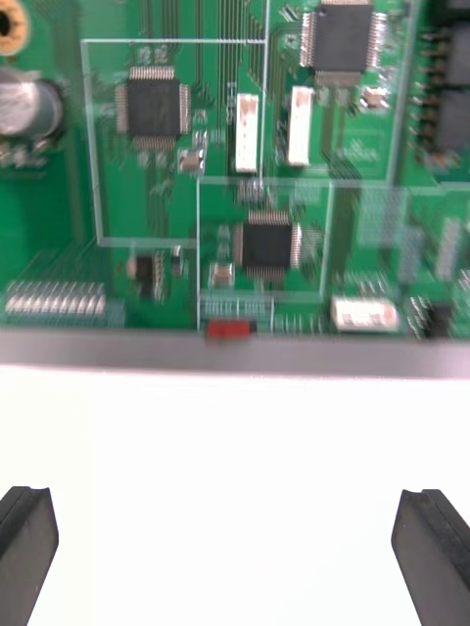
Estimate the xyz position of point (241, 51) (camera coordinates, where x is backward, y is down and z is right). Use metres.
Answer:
(-0.068, -0.047, 0.002)

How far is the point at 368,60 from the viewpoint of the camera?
6.7 centimetres

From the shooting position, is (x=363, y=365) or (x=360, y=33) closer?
(x=360, y=33)

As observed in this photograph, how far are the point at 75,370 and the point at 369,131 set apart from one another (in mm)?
81

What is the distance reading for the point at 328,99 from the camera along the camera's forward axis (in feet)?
0.23

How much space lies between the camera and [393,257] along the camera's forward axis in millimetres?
79

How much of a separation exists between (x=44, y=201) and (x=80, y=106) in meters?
0.02

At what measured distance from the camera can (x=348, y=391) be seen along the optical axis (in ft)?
0.58

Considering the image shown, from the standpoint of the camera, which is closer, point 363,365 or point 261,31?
point 261,31

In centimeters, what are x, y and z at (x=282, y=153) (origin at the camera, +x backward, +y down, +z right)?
(-7.3, -3.1, 1.0)

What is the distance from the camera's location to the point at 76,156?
75mm

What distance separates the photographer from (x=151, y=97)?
0.230 feet

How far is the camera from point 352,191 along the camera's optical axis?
2.96 inches

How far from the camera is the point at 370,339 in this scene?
8.5cm

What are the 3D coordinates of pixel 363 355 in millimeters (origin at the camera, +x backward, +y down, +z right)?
(-87, 9, 30)

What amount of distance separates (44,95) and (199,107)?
0.03 meters

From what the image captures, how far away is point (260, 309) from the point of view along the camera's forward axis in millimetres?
84

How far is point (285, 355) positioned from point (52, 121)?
0.218 feet
